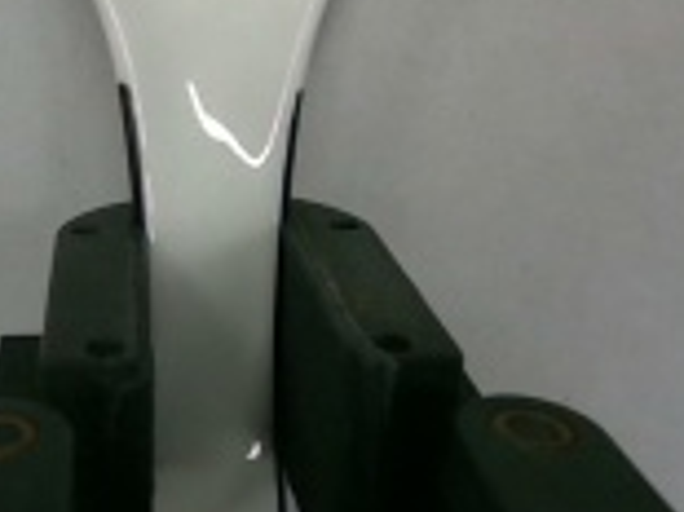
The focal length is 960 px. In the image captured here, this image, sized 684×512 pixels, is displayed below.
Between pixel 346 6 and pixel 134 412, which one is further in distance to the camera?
pixel 346 6

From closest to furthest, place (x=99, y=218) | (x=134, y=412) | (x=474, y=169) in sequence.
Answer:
(x=134, y=412), (x=99, y=218), (x=474, y=169)

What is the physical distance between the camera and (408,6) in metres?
0.117

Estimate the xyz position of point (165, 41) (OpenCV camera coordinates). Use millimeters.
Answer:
(-16, -20, 86)

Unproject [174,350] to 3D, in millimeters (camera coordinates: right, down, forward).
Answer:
(-16, 9, 89)

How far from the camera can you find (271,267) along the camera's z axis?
9.0 centimetres

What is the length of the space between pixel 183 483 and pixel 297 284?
2.3 centimetres

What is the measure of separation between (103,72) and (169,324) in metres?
0.036

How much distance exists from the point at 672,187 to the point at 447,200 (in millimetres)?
28

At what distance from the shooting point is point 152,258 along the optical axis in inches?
3.42

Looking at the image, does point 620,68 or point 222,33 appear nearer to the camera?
point 222,33

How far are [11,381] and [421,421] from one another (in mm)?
34

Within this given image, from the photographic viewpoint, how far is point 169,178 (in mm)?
87

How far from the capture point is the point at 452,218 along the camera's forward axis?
119mm

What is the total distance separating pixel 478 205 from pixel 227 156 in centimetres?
4.2

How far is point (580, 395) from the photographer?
12.4 centimetres

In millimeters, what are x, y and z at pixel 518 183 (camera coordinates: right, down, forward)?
(20, -9, 121)

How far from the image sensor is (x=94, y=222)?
94 mm

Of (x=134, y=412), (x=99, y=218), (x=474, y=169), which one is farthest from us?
(x=474, y=169)

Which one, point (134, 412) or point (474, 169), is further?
point (474, 169)

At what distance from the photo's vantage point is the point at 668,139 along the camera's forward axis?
0.126 meters

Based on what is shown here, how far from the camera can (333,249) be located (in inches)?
3.44

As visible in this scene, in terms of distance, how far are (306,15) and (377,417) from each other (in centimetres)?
3.9
